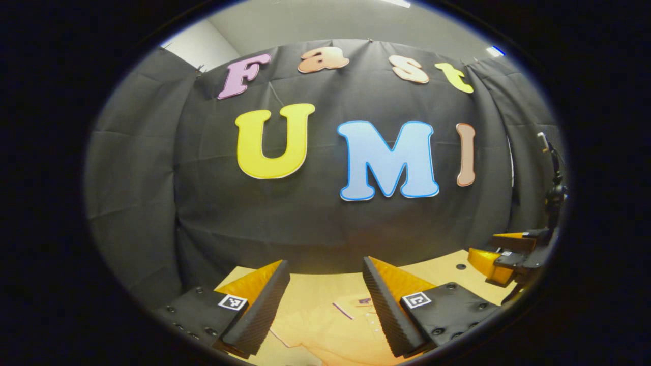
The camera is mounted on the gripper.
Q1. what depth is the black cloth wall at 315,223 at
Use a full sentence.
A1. Relative to the camera, the black cloth wall at 315,223 sits at a depth of 61.9 cm.

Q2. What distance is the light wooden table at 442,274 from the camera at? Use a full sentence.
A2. Relative to the camera, the light wooden table at 442,274 sits at a depth of 46.8 cm.

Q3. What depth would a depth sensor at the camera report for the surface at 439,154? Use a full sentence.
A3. From the viewpoint of this photo, the surface at 439,154 is 59.9 cm away.

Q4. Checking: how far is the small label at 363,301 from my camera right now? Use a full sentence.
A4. The z-distance from the camera to the small label at 363,301 is 41.3 cm.

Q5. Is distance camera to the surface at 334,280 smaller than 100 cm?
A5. Yes

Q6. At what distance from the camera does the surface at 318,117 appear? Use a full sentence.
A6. In this image, the depth of the surface at 318,117 is roughly 64.8 cm.

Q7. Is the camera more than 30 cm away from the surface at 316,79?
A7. Yes

